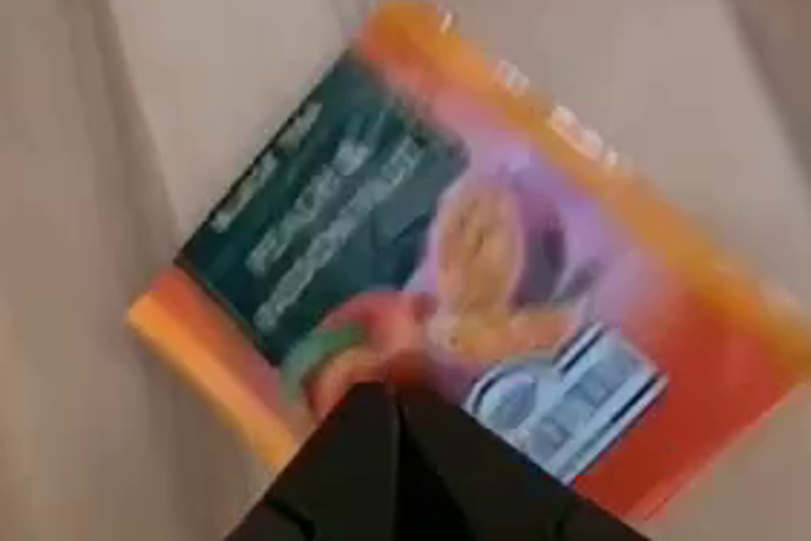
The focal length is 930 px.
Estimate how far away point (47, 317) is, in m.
0.16
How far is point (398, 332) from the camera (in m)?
0.13
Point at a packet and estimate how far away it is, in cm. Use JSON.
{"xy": [435, 246], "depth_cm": 13.2}
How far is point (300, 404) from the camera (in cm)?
13.9
